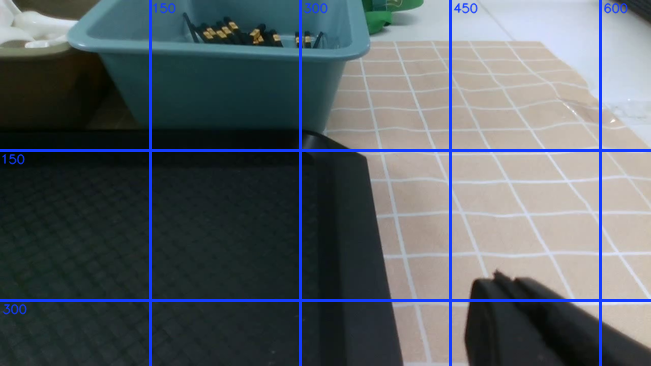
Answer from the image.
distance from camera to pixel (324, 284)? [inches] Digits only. 10.8
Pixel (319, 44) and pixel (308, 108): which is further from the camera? pixel (319, 44)
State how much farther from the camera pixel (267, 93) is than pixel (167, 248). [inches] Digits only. 2.7
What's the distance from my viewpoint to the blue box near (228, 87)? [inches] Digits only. 14.1
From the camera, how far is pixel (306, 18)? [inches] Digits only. 22.3
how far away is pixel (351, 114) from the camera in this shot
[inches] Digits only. 17.8
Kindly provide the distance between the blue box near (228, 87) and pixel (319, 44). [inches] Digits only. 7.8
